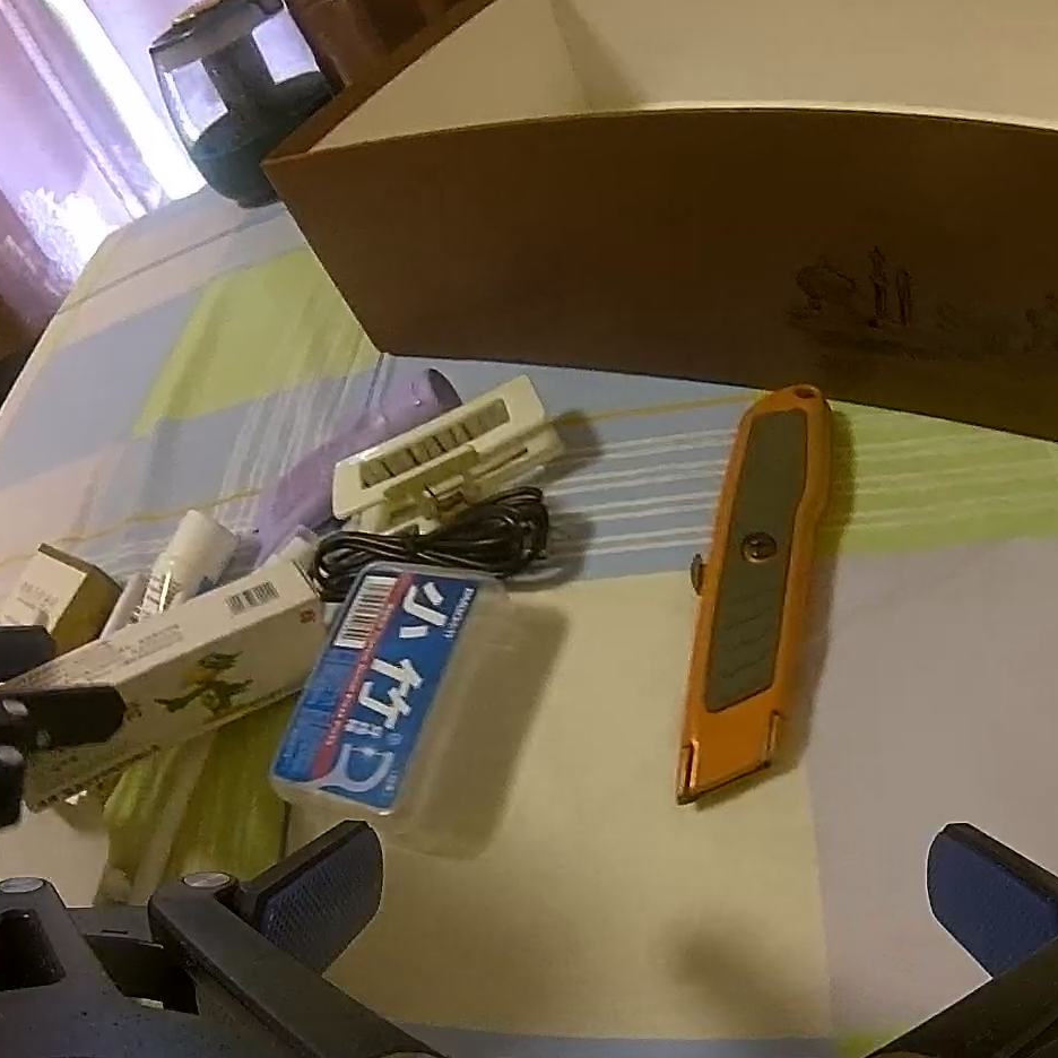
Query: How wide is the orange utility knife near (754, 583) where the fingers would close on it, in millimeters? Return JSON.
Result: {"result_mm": 33}
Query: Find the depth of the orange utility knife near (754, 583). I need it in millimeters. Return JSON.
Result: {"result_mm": 242}
